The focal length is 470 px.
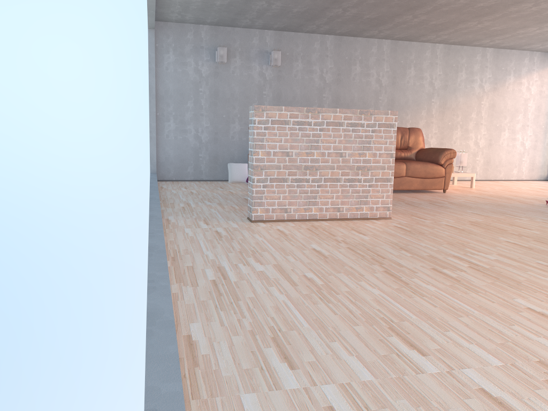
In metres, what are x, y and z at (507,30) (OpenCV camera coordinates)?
(3.62, -2.71, 7.35)

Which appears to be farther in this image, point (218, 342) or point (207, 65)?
point (207, 65)

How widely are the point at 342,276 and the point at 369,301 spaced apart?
1.34 ft

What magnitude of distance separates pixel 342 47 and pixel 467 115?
276 centimetres

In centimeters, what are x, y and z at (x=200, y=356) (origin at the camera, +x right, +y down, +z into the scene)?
(-27, 56, 175)

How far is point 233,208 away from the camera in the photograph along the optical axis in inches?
202

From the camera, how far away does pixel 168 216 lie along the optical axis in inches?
180

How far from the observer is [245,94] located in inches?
307

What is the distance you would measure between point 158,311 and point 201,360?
25 centimetres

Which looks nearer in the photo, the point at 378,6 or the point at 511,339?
the point at 511,339

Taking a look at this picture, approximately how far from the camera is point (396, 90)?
333 inches

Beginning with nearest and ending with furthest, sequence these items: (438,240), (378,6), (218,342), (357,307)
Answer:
(218,342), (357,307), (438,240), (378,6)

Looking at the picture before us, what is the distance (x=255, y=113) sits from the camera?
4.21 meters

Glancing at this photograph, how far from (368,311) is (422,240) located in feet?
5.67

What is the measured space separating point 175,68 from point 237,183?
2.06m

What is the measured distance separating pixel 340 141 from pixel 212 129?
3.73 meters

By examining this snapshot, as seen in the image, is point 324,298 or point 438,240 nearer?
point 324,298

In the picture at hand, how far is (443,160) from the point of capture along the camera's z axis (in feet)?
22.7

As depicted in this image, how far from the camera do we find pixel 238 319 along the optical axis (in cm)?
210

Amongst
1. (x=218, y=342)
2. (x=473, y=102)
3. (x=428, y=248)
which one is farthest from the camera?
(x=473, y=102)

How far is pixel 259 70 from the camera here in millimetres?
7796

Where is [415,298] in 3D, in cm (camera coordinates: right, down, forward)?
(72, 48, 242)

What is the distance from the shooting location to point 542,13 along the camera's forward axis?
20.6ft
